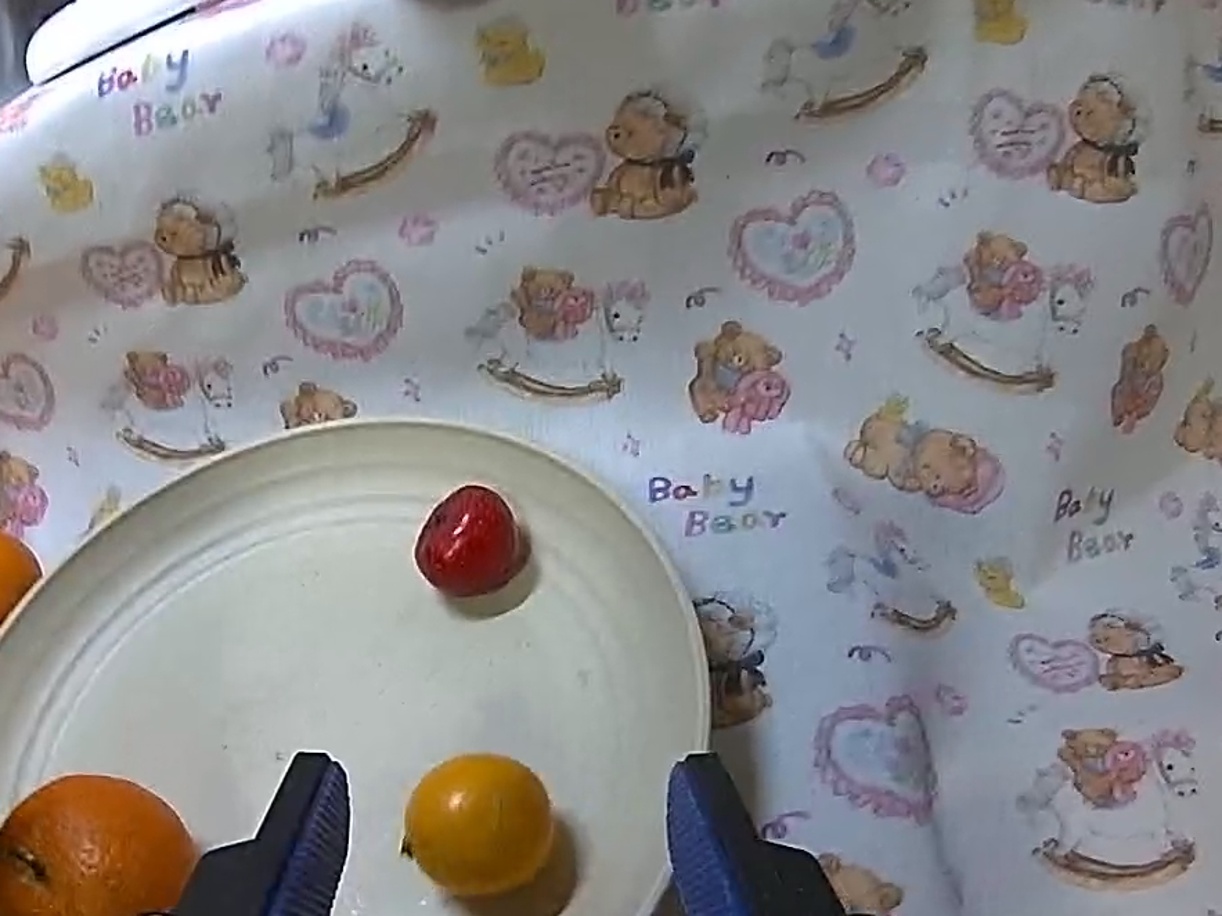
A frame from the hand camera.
Could you tell me the width of the red strawberry (inches)? Format: JSON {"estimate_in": 1.1}
From where this photo was taken, how far away is the red strawberry (inches)? Format: JSON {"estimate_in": 8.1}
Depth-wise, which is further back, the small yellow-orange citrus or the teddy-bear tablecloth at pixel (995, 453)? Format: JSON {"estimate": "teddy-bear tablecloth"}
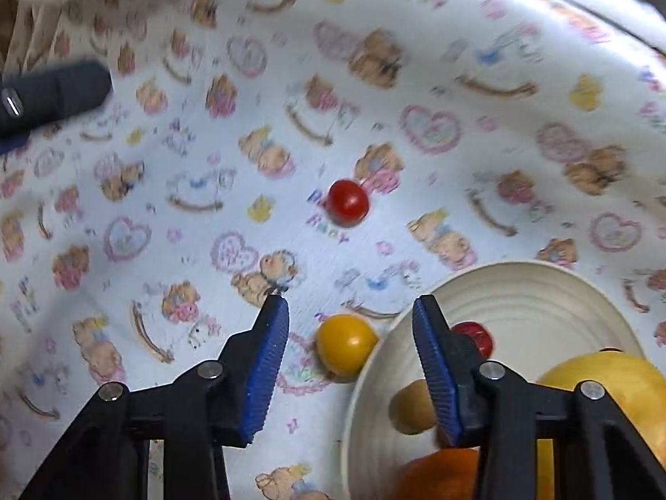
Could you tell me the width of the red tomato at pixel (347, 202) (inches)? Format: JSON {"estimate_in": 1.1}
From where this photo was taken, how far away is the red tomato at pixel (347, 202) (inches)? Format: JSON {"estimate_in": 7.9}
Depth-wise, which is further back, the yellow tomato at pixel (344, 346) or the cream plate? Format: JSON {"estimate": "cream plate"}
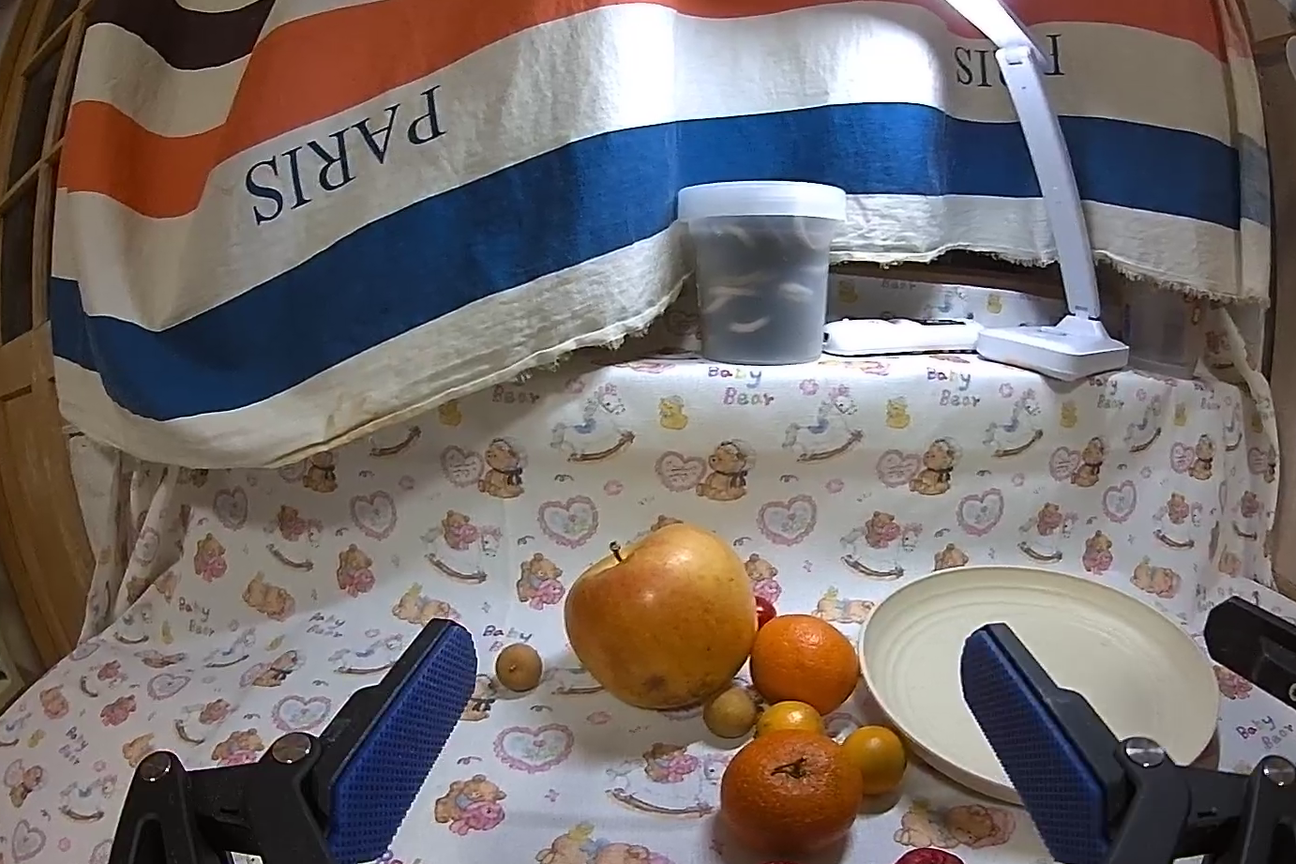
Could you tell me the width of the lidded plastic tub (inches)? Format: JSON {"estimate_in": 3.3}
From where this photo was taken, how far away is the white desk lamp (inches)? Format: JSON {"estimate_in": 13.3}
Depth-wise, which is further back, the big yellow apple or the lidded plastic tub? Format: JSON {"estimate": "lidded plastic tub"}
